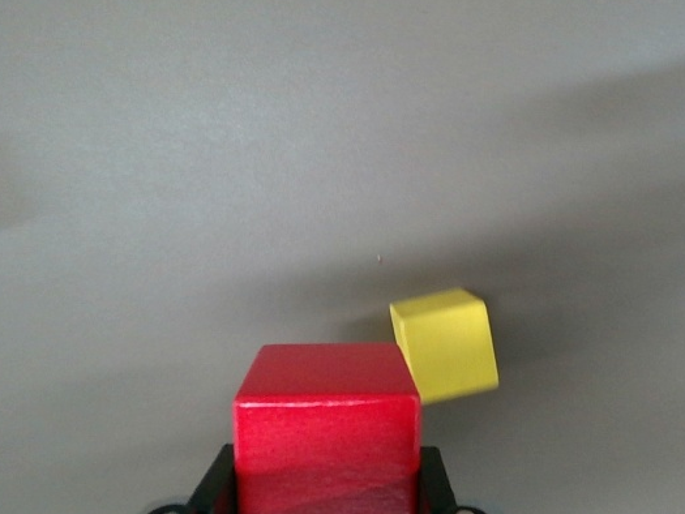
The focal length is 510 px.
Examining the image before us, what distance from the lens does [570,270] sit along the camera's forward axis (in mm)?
324

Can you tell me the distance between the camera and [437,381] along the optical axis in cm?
28.2

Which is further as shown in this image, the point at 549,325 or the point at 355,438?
the point at 549,325

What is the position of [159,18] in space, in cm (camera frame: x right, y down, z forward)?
(-10.4, -13.6, 29.8)

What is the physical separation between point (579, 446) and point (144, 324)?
0.993ft

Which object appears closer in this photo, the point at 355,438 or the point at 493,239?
the point at 355,438

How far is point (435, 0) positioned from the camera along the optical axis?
30.2cm

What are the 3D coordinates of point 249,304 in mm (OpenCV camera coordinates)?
(-58, 30, 318)

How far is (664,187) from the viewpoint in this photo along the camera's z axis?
1.050 ft

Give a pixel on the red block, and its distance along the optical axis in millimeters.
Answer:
(325, 465), 136 millimeters

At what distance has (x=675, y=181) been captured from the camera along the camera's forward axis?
1.050 ft

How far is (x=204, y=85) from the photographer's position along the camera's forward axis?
0.992 ft

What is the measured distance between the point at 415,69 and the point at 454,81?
0.081 feet

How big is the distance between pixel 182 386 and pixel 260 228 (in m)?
0.11

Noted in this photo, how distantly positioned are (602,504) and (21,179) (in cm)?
43.6

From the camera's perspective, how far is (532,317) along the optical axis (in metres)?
0.33

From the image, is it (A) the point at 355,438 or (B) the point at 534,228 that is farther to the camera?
(B) the point at 534,228

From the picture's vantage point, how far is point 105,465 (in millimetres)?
325
